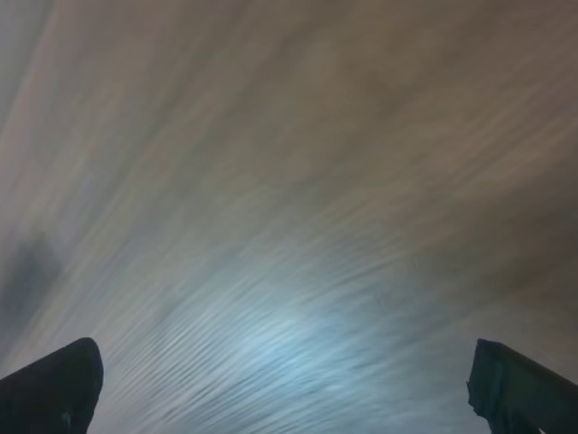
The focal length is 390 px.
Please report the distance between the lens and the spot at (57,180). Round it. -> 33 centimeters
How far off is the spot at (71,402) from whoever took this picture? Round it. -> 8 centimeters
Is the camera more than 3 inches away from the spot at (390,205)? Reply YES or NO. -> YES
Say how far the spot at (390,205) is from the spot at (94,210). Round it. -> 23 centimeters
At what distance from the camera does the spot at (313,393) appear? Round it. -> 16 centimeters
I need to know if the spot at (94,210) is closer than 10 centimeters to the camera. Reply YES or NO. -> NO
